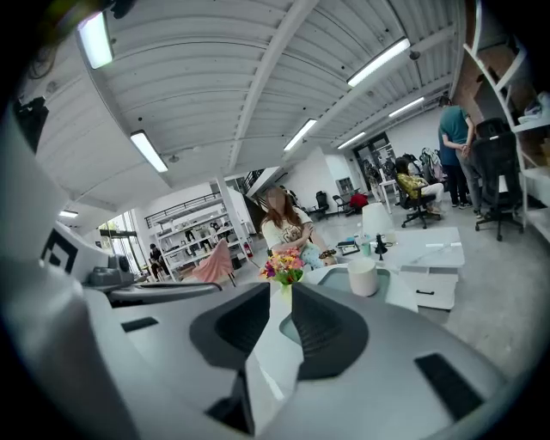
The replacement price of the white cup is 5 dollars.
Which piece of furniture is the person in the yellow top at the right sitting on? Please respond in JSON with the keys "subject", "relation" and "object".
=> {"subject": "person in yellow top", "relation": "on", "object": "office chair"}
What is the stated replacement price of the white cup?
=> 5 dollars
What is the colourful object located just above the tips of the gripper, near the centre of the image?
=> It is a small bunch of flowers.
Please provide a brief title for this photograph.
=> Robot Gripper in a Busy Workspace
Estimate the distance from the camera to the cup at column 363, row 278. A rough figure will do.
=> 0.3 metres
